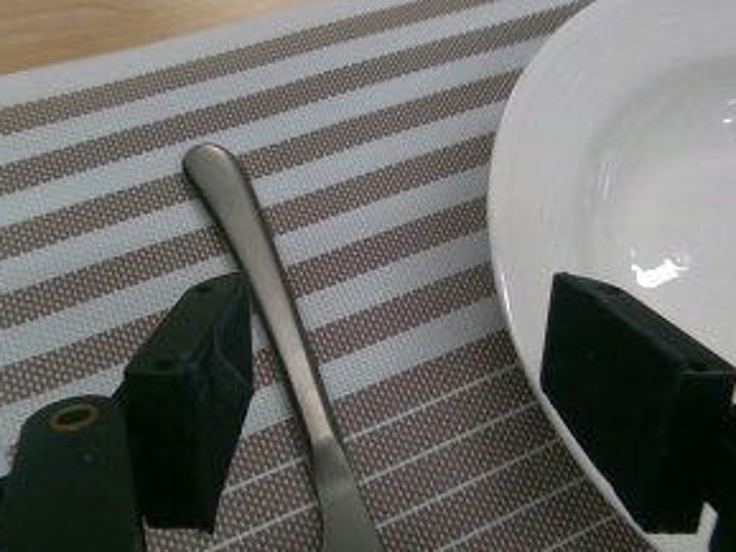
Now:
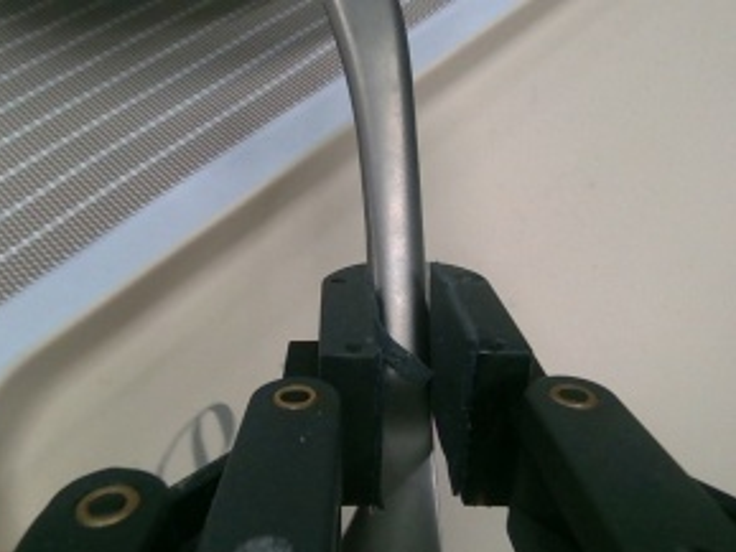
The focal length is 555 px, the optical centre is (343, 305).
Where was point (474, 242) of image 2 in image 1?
out of view
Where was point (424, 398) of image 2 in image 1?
moved
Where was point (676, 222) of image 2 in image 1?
out of view
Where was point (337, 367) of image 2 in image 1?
on the gripper
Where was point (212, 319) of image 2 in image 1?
out of view
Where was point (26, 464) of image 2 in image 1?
out of view
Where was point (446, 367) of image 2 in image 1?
on the gripper
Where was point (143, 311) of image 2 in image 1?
out of view
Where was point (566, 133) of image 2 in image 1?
out of view
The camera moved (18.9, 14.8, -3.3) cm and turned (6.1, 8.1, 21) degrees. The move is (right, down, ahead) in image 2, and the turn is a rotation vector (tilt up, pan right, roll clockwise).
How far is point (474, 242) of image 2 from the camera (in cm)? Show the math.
In image 1: out of view, so can't triangulate
Estimated depth ~ 16.7 cm
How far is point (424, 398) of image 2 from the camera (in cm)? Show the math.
In image 1: it moved, so can't triangulate
Estimated depth ~ 9.7 cm
